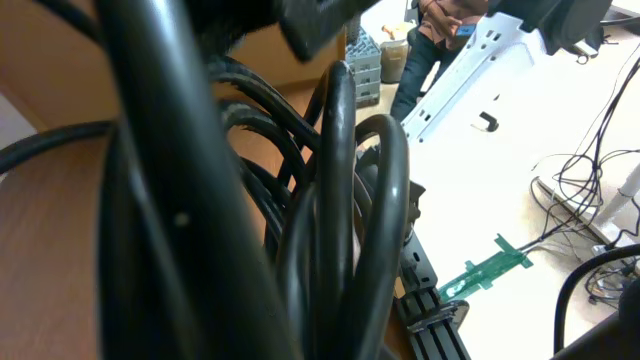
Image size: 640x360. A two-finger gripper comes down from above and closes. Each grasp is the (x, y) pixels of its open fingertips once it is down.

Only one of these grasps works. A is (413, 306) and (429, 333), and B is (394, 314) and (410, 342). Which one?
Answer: A

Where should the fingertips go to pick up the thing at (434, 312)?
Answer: [[439, 299], [449, 322]]

